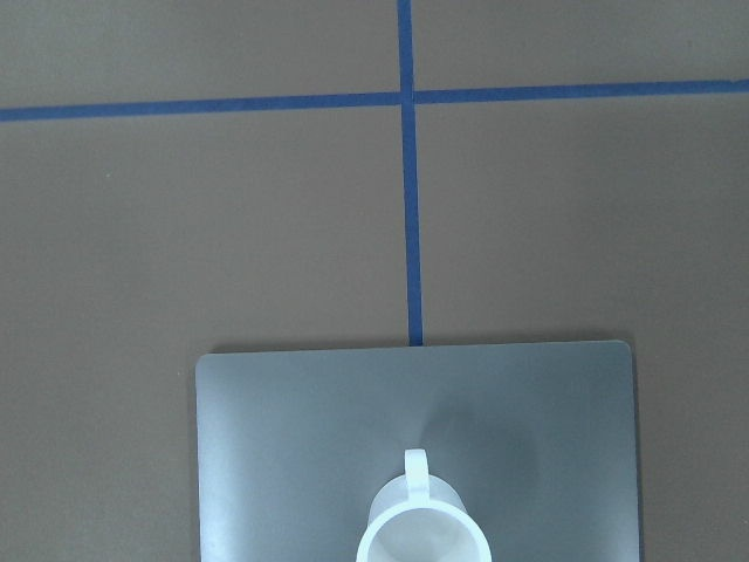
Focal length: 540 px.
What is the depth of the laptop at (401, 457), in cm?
38.0
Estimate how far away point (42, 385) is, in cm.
39.9
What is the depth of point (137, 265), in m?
0.399
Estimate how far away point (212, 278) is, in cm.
39.8
